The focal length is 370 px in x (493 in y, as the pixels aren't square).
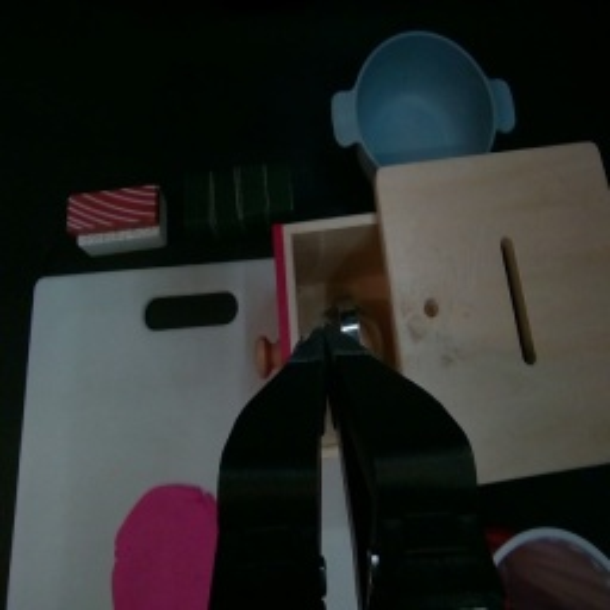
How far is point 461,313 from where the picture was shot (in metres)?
0.217

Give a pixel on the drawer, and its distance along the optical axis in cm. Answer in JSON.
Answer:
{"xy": [330, 268], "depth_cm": 31.5}

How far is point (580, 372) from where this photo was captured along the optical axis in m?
0.209

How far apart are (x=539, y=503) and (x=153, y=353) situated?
1.142 ft

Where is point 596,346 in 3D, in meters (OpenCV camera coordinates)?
(0.170, 0.018, 0.213)

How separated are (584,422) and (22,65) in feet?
1.916

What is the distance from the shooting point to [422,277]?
22.3 cm

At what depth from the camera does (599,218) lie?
0.770 ft

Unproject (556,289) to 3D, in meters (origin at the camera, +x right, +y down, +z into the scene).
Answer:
(0.152, -0.007, 0.222)

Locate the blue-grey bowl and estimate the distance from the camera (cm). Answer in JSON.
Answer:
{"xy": [425, 96], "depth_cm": 39.1}

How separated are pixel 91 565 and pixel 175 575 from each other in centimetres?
6.8

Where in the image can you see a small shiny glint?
(351, 330)

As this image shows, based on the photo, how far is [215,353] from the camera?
33.8 cm

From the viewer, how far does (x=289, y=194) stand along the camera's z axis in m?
0.345

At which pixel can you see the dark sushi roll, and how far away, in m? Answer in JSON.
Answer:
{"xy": [251, 191], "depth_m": 0.344}

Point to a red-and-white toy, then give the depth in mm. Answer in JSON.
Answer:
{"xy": [115, 215], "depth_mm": 342}

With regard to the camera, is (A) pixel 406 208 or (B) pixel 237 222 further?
(B) pixel 237 222

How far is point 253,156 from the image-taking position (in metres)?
0.392

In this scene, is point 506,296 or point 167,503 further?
point 167,503

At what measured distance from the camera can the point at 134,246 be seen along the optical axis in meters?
0.358

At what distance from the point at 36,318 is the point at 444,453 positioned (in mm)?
390

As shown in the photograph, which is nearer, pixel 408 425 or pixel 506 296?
pixel 408 425
